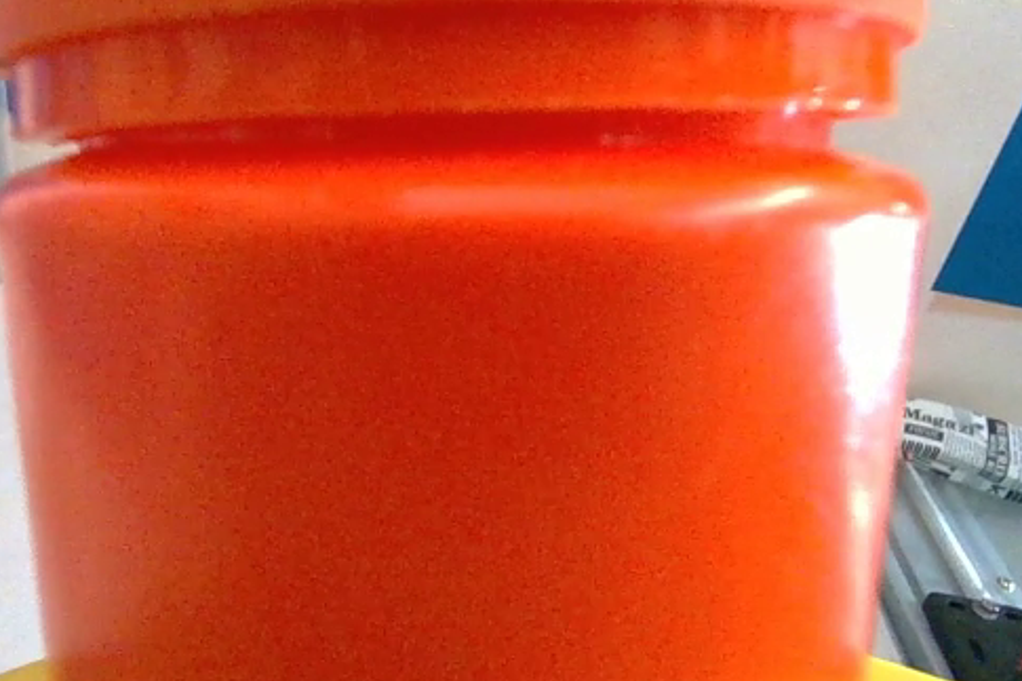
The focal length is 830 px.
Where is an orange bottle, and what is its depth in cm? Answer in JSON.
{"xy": [460, 296], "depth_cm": 4.5}
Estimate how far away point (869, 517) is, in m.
0.05
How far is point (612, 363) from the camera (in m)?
0.05
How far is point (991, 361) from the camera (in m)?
0.66
